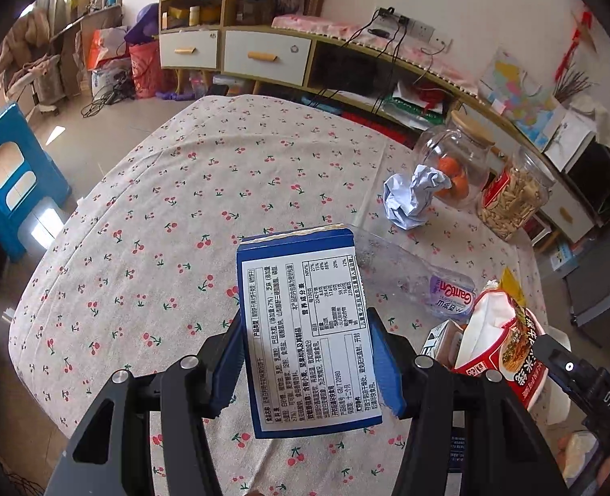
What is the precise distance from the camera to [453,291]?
0.195 metres

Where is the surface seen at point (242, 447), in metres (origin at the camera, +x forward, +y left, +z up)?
(0.143, 0.049, -0.154)

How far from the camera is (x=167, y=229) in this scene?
0.240 m

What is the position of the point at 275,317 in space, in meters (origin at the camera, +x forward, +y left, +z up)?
(0.109, 0.013, -0.031)

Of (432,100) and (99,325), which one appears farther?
(432,100)

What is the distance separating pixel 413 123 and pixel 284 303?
87.0cm

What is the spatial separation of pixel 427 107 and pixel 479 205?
0.578 m

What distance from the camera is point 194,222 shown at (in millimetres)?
251

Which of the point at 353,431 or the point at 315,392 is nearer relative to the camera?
the point at 315,392

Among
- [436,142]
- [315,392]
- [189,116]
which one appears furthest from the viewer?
[189,116]

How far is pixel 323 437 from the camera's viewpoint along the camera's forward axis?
15.9 centimetres

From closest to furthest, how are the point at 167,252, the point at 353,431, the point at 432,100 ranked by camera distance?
the point at 353,431
the point at 167,252
the point at 432,100

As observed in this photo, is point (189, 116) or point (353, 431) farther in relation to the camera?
point (189, 116)

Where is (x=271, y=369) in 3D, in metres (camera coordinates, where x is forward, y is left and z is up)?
(0.099, 0.015, -0.053)

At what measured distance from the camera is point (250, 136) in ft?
1.124

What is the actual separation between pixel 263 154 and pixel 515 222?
43.1 centimetres

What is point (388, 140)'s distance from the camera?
413 mm

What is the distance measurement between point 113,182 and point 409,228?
1.338 feet

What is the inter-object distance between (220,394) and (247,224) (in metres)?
0.207

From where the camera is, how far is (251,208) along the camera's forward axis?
0.895 feet

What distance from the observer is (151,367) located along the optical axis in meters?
0.163

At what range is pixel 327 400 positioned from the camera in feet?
0.306

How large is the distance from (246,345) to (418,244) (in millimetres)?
258
